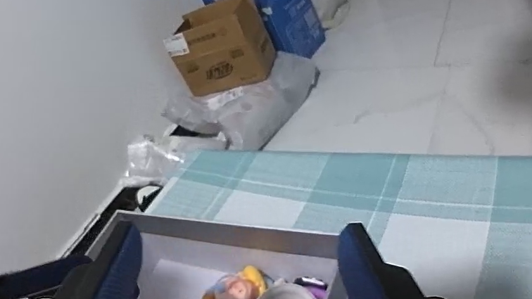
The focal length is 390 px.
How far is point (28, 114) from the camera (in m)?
0.898
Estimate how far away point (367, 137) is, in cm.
94.0
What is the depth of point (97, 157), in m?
1.056
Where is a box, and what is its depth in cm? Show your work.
Location: (222, 49)
Opposite edges: (176, 67), (265, 30)
Size in pixels = sqrt((265 - 176)**2 + (67 - 30)**2) = 96 px
True size ~ 28.8 cm
Distance from the camera = focal length * true size / size in pixels = 390 * 28.8 / 96 = 117.0 cm
